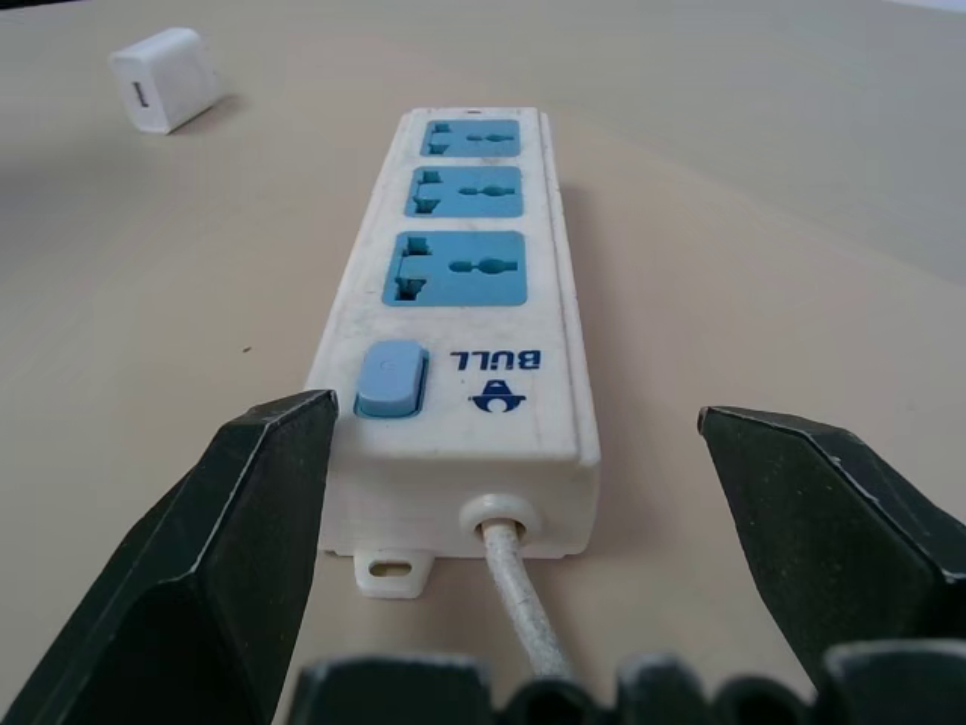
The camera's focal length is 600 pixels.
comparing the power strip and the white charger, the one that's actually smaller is the white charger.
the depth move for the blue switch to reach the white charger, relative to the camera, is farther
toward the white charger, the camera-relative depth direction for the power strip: farther
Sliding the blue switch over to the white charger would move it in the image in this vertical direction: up.
